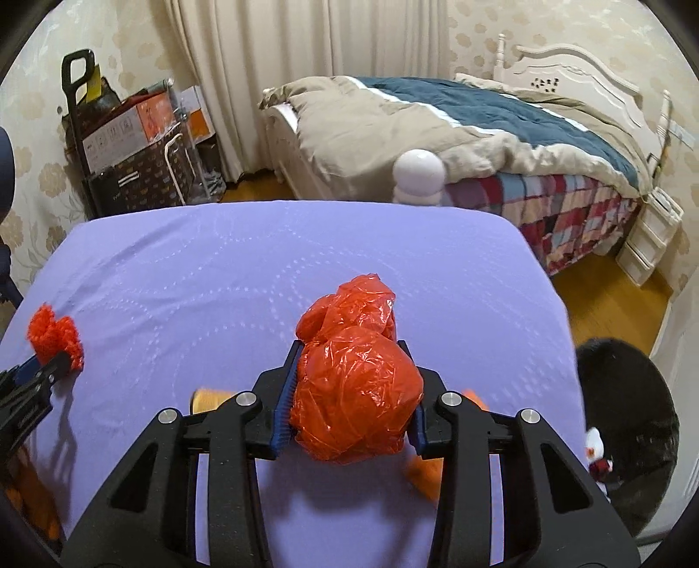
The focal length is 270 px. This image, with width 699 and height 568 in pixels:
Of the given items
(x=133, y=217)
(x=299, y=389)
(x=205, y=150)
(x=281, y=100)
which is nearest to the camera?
(x=299, y=389)

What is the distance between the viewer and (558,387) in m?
0.122

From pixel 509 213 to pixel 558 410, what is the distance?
39.5cm

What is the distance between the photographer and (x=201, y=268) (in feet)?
0.727

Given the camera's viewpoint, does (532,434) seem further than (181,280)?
No

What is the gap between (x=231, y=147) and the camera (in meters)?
1.526

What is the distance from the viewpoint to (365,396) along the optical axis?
0.232ft

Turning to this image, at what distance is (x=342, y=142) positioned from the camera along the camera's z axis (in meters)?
0.387

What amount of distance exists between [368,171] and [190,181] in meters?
1.119

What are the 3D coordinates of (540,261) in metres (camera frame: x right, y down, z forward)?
(0.505, -0.053, 0.585)

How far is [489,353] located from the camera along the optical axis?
0.148 m

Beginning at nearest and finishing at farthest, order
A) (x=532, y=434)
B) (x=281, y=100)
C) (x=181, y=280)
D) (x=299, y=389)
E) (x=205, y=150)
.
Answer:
1. (x=532, y=434)
2. (x=299, y=389)
3. (x=181, y=280)
4. (x=281, y=100)
5. (x=205, y=150)

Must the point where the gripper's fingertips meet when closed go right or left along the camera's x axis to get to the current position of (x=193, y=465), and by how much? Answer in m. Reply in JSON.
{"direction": "left", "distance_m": 0.048}

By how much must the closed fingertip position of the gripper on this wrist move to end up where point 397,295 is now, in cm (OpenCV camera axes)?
(3.2, -2.7, 5.8)

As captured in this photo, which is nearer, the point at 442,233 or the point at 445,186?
the point at 442,233

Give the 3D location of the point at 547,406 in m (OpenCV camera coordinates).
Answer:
(0.118, 0.075, 0.116)

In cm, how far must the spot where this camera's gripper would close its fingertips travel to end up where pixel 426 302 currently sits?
7.6

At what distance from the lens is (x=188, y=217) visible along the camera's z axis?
0.287 metres

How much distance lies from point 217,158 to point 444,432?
6.277 ft

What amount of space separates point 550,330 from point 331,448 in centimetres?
17.3

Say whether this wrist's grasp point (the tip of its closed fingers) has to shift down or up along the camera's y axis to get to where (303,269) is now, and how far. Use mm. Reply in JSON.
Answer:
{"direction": "up", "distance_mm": 47}

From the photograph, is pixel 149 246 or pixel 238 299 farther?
pixel 149 246

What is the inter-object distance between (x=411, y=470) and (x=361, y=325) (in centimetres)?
8.0

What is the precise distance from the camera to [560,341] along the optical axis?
0.146m

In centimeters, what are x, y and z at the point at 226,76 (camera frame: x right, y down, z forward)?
(-78.0, -129.1, 118.8)

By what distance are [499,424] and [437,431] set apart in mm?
21

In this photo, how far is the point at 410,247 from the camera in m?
0.220
